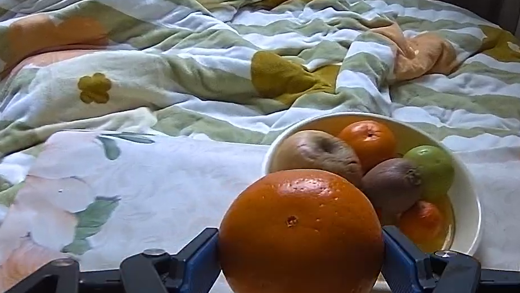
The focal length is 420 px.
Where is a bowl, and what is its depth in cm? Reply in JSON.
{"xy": [462, 195], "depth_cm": 36.3}
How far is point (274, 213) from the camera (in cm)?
12.4
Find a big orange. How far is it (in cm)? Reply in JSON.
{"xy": [299, 246], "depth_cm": 11.9}
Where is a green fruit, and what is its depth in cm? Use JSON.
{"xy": [434, 163], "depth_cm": 35.1}
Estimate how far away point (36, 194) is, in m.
0.322
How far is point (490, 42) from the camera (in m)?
1.075
